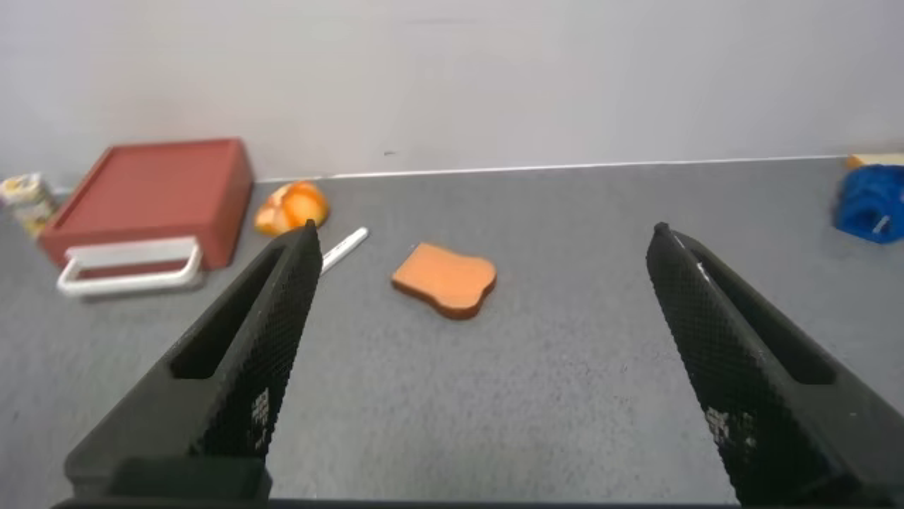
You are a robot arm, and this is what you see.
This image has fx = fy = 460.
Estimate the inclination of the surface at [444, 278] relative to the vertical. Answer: ~89°
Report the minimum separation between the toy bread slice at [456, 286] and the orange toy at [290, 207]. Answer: ~0.154 m
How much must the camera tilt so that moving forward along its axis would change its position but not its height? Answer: ~43°
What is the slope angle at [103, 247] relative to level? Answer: ~82°
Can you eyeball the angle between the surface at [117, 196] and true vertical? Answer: ~88°
